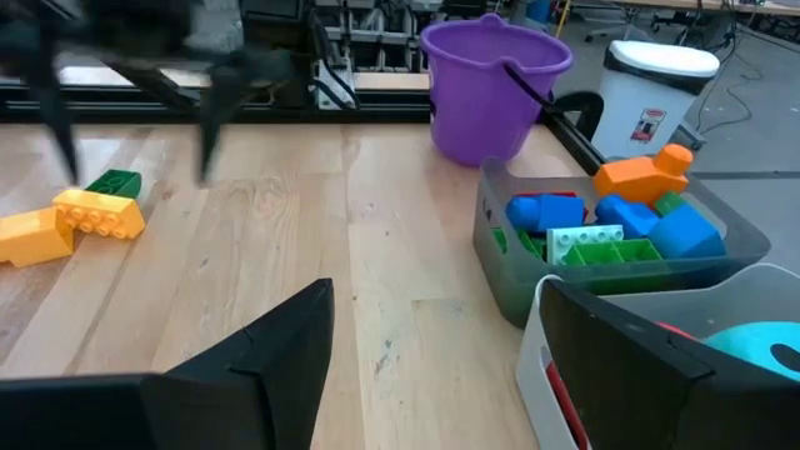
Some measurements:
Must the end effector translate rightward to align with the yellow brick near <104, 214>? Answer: nope
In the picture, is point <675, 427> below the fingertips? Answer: yep
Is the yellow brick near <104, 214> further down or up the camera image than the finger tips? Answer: up
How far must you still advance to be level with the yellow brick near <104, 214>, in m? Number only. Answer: 0.224
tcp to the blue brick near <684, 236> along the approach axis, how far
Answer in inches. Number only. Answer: 6.7
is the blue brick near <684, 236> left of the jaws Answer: nope
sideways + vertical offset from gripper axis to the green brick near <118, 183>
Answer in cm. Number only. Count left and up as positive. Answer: +28.1, -4.0
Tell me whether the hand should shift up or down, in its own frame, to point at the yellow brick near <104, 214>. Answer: down
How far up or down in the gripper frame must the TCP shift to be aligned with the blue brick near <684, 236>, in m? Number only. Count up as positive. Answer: -0.051
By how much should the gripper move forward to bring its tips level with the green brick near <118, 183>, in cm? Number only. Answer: 27.7
